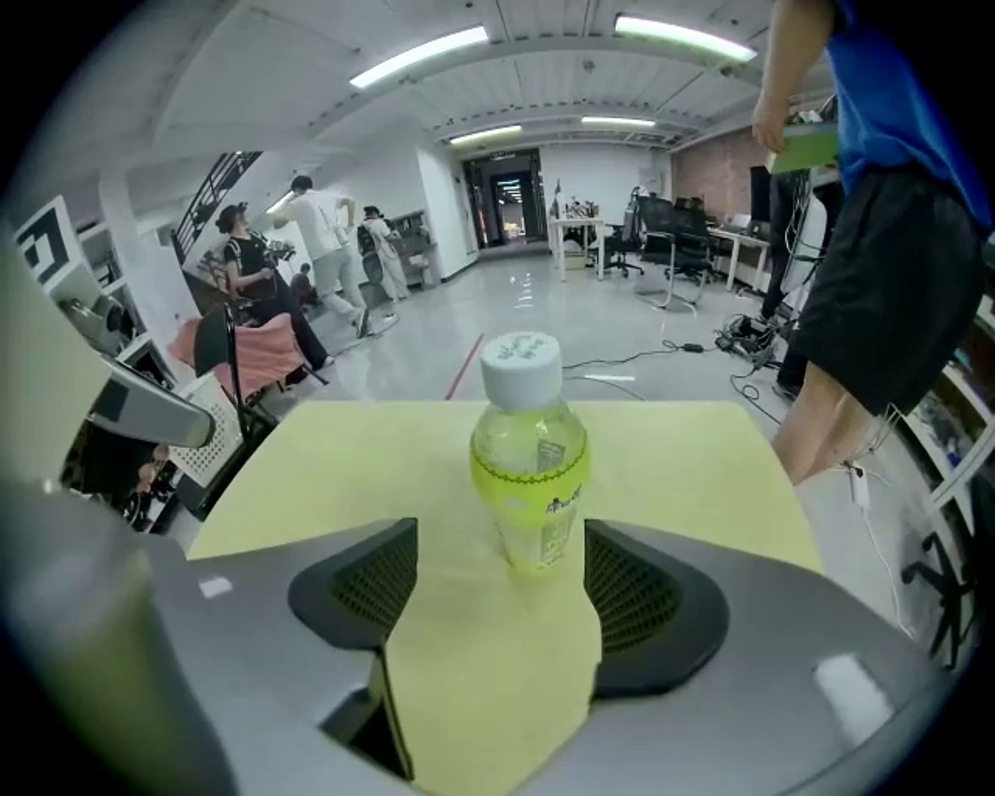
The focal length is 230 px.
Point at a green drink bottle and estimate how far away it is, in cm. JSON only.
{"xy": [529, 453], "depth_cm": 9.1}
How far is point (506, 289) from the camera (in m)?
2.673
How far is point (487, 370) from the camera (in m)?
0.084
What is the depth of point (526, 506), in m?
0.100
